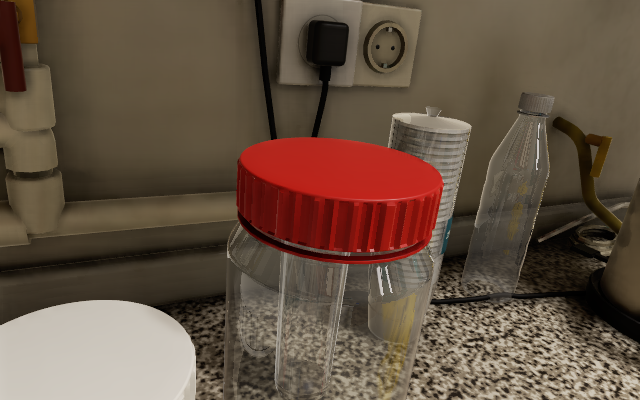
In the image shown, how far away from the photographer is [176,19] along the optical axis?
396mm

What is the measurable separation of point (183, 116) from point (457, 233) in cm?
38.4

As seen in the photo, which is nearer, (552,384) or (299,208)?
(299,208)

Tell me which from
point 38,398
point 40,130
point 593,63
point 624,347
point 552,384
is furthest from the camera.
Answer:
point 593,63

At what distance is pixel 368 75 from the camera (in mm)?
489

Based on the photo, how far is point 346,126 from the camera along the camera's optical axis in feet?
1.67

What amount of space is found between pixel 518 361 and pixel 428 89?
0.31m

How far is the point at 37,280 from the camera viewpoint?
40.5 cm

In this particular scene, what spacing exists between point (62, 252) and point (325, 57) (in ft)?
1.00

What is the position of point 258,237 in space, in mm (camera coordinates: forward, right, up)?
(189, -25, -15)

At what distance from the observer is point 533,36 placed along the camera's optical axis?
57.7 centimetres

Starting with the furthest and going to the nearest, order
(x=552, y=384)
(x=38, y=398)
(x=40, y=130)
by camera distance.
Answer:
(x=552, y=384)
(x=40, y=130)
(x=38, y=398)

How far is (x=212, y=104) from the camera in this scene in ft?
1.43

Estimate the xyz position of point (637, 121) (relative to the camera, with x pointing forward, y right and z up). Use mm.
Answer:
(737, 507, 125)

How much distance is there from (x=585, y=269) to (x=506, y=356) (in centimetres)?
27.6

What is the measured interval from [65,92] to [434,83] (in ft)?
1.25

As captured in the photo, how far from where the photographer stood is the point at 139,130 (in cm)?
41.6

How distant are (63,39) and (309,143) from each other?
0.839 feet

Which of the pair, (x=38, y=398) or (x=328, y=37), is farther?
(x=328, y=37)

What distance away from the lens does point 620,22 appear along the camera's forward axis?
0.64 meters

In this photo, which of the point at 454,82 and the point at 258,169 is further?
the point at 454,82

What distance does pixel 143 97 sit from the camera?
407 millimetres

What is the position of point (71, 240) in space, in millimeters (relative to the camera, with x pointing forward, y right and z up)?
(426, -229, -37)
